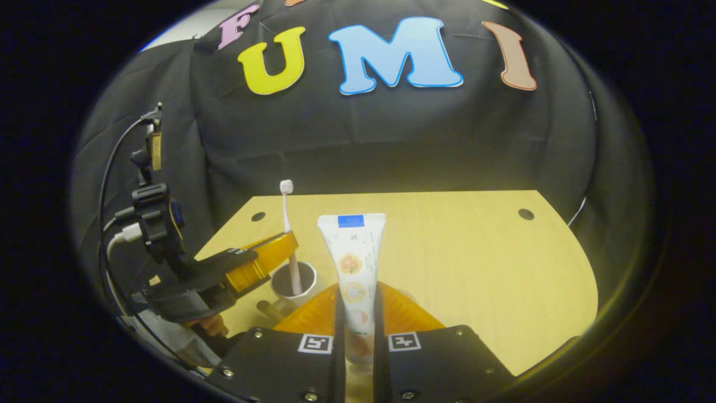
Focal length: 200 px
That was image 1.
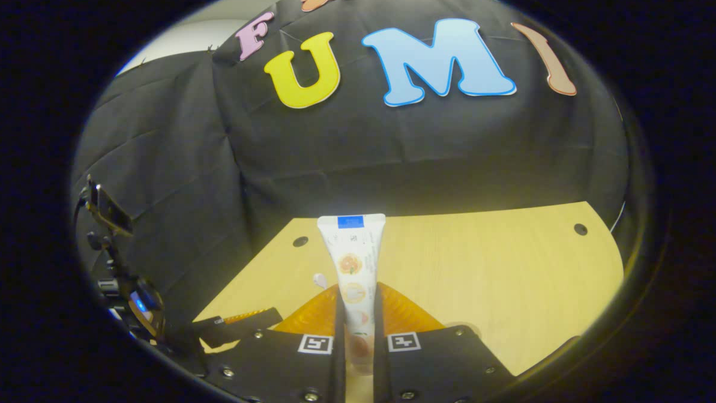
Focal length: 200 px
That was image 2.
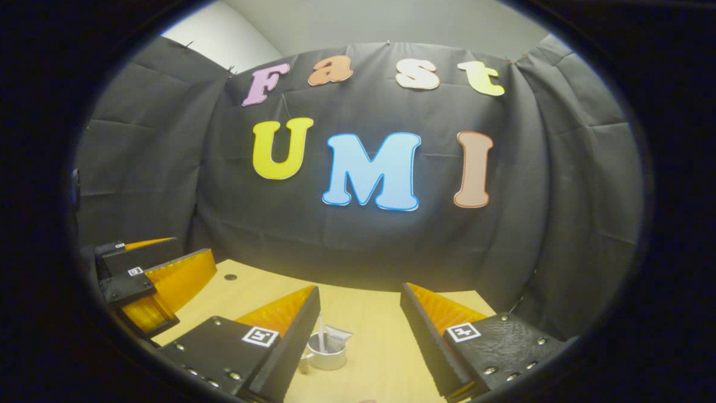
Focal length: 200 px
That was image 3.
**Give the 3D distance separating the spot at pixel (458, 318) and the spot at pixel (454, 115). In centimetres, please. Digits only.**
78.5

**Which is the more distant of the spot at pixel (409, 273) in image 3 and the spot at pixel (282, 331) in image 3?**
spot at pixel (409, 273) in image 3

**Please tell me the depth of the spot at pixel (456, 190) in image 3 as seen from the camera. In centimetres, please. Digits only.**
60.4

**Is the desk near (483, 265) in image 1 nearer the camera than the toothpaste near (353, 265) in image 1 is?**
Nope.

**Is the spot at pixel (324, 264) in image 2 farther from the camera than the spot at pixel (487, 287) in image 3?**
Nope.

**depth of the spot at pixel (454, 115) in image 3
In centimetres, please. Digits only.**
62.7

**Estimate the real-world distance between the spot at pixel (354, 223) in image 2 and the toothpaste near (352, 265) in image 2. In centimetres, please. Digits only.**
3.0

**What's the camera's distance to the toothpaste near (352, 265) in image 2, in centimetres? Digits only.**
11.2

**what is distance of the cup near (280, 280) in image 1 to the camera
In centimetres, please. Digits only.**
26.3

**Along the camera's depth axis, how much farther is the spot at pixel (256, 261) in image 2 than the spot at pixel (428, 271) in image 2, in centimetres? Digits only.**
15.8

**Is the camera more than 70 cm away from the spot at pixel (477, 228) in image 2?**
Nope.

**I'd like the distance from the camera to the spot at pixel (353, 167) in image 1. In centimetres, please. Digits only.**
64.1

